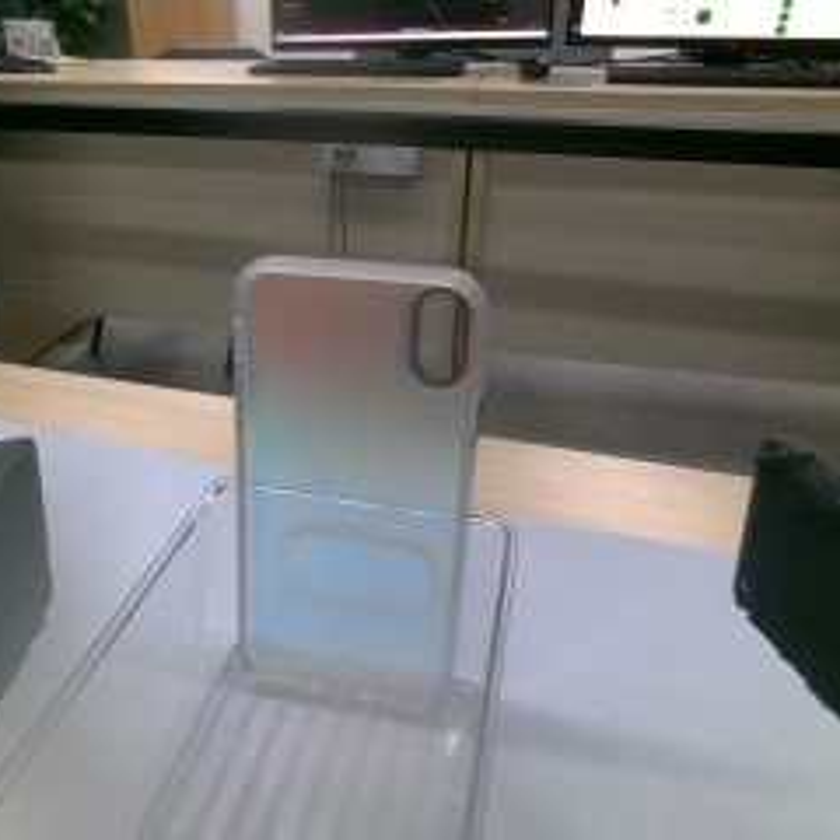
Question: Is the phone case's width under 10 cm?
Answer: yes

